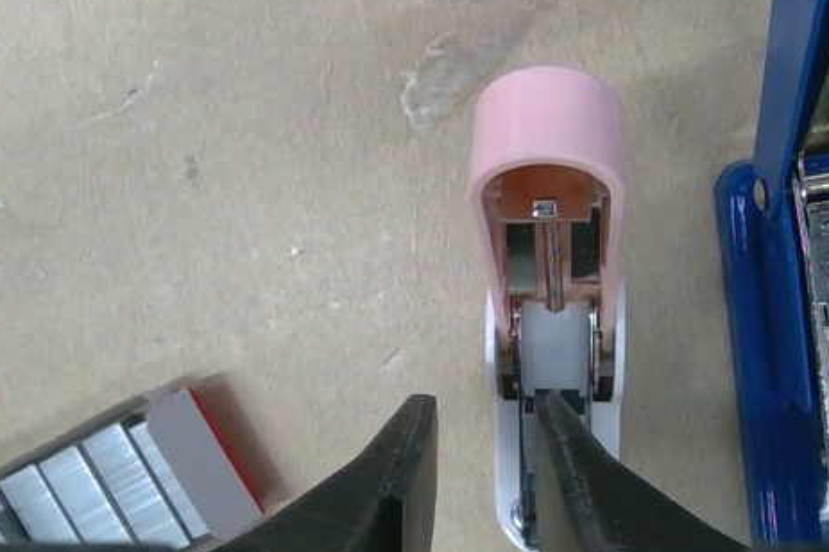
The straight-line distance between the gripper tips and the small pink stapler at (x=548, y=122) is 0.064 metres.
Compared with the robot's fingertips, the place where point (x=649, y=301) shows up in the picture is higher.
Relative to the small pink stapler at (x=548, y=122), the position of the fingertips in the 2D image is lower.
